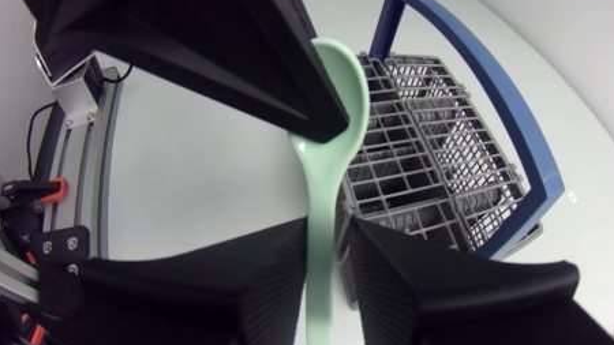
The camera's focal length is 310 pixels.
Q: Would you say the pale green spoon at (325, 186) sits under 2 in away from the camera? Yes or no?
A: no
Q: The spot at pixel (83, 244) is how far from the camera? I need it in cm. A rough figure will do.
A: Its depth is about 25 cm.
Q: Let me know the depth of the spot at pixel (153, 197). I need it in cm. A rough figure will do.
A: Estimated at 33 cm.
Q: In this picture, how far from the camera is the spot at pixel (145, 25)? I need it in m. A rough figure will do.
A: Around 0.07 m.
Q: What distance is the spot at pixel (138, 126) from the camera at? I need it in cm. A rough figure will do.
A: That's 39 cm.
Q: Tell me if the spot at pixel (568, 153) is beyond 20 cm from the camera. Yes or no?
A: yes
